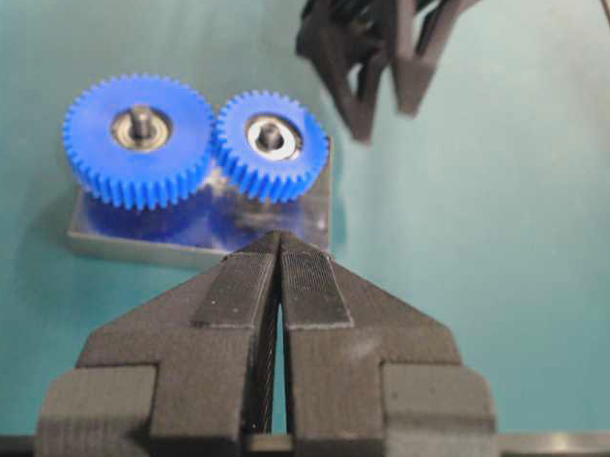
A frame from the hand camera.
Query: Please give distance of pixel [484, 108] from pixel [484, 267]. Answer in mm. Leave out the unit.
Result: 141
Query: From the camera, how far is pixel [484, 267], in mm? Leave out the unit.
Result: 397
Query: How far off is pixel [515, 106] from pixel [497, 227], in mm? Leave out the unit.
Result: 119
Query: what depth is pixel [497, 227] at
Answer in mm. Leave out the unit.
Result: 415
Query: Tell me the distance from the camera to pixel [497, 294]. Answer in mm. Leave out the unit.
Result: 388
Query: What's the z-distance of pixel [515, 106] from the camera, in mm? Leave out the unit.
Result: 479
Query: So how far is pixel [244, 72] from pixel [458, 250], in mm? Leave out the unit.
Result: 202
Query: Depth reading at pixel [458, 250], in mm? Leave out the unit.
Result: 401
